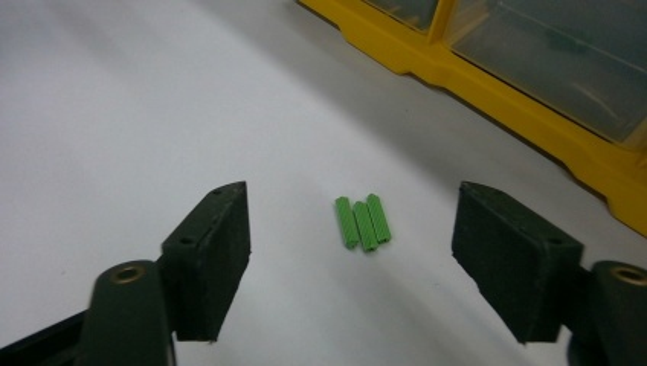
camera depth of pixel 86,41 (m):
0.24
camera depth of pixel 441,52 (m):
0.19
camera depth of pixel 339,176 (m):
0.18
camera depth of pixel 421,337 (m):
0.13
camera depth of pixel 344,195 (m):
0.17
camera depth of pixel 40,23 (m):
0.25
